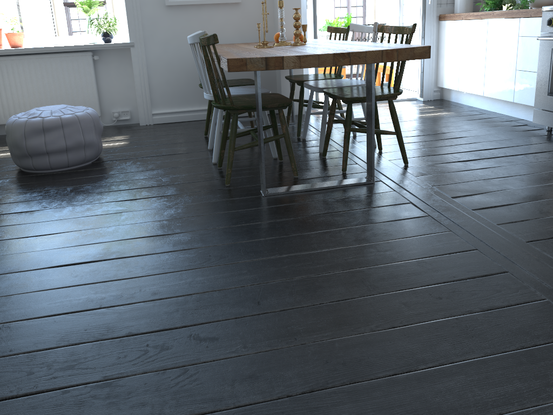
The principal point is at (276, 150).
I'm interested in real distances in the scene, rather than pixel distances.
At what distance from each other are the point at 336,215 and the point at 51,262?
1.20m

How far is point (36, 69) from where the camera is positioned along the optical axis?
13.9 ft

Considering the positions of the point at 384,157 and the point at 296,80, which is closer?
the point at 384,157

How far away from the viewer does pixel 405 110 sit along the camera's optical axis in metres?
4.58

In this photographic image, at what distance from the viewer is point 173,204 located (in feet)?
7.96

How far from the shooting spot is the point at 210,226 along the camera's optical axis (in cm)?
212

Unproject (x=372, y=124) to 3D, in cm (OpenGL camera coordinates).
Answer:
(50, 14, -249)

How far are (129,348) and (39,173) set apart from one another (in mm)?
2132

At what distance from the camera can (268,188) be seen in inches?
102

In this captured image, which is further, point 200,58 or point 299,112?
point 299,112

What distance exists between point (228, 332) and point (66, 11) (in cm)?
417

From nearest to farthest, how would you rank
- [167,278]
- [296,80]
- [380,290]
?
[380,290]
[167,278]
[296,80]

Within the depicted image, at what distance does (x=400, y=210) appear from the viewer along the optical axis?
7.21 feet

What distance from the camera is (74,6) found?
4596mm

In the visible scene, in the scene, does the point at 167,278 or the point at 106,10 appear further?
the point at 106,10

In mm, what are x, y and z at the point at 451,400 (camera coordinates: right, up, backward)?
(402, -573, -1093)

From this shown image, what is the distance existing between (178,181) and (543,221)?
1869 mm

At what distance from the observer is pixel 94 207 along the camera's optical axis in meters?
2.42

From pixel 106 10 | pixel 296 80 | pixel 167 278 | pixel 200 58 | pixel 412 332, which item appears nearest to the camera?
pixel 412 332

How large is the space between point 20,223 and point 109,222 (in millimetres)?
444

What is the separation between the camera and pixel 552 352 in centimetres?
123

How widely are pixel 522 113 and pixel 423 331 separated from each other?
3.18 metres

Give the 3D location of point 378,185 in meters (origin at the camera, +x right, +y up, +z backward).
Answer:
(0.54, -0.19, -2.54)
